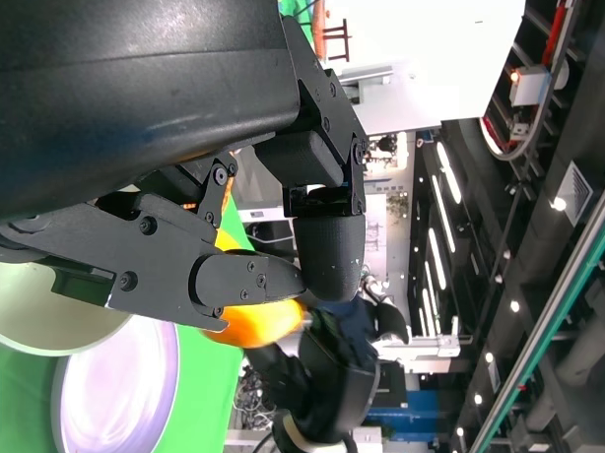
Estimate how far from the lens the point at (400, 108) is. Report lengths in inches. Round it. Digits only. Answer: 57
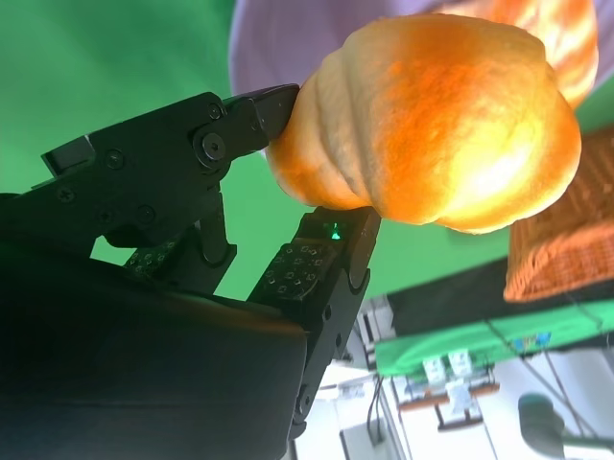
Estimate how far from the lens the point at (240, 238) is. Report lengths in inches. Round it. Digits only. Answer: 12
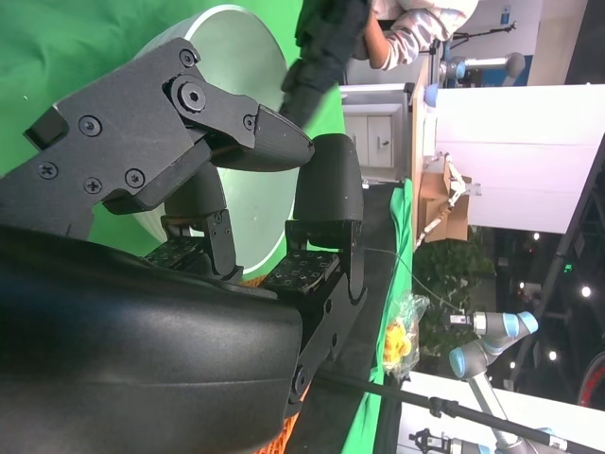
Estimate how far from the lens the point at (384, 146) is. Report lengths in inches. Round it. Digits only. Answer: 96
